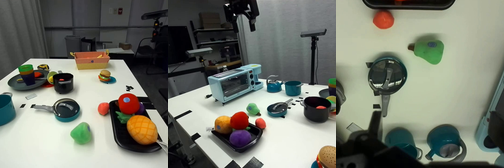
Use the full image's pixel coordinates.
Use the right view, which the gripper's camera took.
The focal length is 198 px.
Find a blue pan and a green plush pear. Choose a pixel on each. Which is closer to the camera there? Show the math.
Blue pan: pixel (385, 101), depth: about 63.3 cm
Green plush pear: pixel (430, 51), depth: about 53.4 cm
Compare the depths: 53.4 < 63.3
Answer: green plush pear
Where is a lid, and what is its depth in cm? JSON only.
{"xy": [385, 78], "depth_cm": 58.8}
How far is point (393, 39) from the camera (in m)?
0.56
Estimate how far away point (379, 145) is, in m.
0.11
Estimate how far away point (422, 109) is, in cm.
69.8
